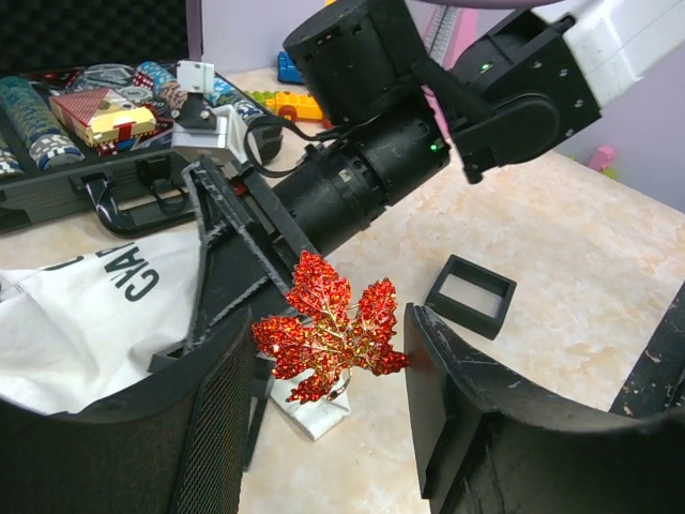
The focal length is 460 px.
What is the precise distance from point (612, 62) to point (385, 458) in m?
0.273

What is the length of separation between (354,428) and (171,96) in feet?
1.396

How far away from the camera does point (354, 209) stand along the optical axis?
0.903 ft

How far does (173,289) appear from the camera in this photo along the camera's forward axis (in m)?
0.349

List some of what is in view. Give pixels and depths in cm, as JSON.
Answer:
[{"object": "brooch", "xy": [332, 334], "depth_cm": 13.5}]

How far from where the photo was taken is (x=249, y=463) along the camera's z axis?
0.959 feet

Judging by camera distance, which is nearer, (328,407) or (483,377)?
(483,377)

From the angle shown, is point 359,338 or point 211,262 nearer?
point 359,338

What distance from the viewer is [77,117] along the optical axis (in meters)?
0.442

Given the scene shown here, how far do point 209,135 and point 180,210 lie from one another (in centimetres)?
17.8

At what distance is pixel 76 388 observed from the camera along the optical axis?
30.3 centimetres

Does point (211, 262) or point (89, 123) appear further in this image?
point (89, 123)

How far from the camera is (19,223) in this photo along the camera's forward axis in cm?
41.2

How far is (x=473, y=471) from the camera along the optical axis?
71mm

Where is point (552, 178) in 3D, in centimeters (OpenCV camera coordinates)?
(30.5, -11.4, 67.2)

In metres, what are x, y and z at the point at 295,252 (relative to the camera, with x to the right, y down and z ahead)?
(-0.025, -0.003, 0.251)

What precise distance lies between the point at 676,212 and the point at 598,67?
0.540 metres

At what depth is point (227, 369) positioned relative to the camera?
97mm
